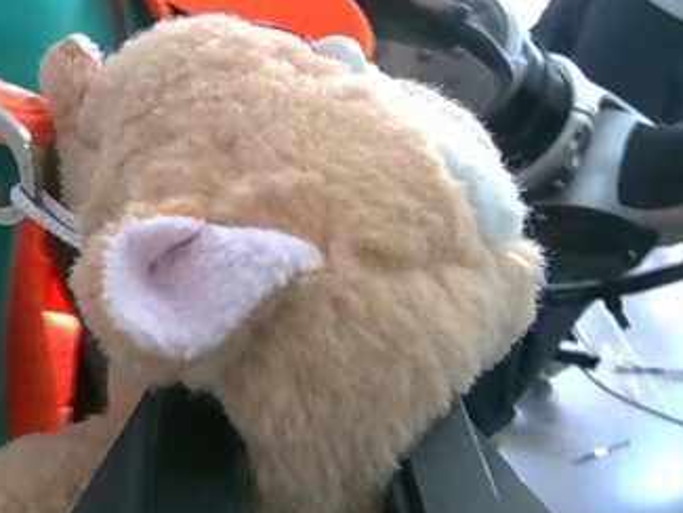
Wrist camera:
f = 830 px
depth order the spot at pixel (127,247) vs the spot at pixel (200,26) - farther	The spot at pixel (200,26)
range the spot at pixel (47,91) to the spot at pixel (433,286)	0.06 m
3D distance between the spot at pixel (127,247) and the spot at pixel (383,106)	0.03 m
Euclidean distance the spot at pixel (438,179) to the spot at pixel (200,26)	0.03 m
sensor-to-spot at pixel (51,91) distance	0.10 m
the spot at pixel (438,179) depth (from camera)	0.08 m
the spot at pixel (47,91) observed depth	0.10 m
